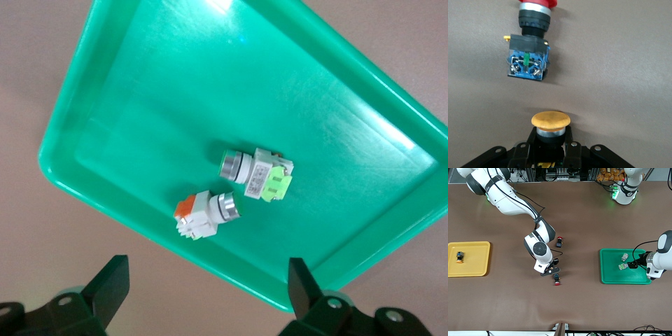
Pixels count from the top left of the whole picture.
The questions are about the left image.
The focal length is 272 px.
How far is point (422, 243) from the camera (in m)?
0.29
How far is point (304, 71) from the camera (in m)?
0.22
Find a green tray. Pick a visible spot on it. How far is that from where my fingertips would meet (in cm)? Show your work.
Where the fingertips would meet: at (209, 273), depth ≈ 16.4 cm
Green tray: at (104, 84), depth ≈ 23.9 cm
Forward = object depth − fingertip depth = 23.9 − 16.4 = 7.5 cm
Right of the fingertips ≈ -9.8 cm
Down from the fingertips ≈ -13.9 cm
Total distance = √(forward² + right² + down²) = √(7.5² + (-9.8)² + (-13.9)²) = 18.6 cm
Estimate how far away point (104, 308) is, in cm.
12.1
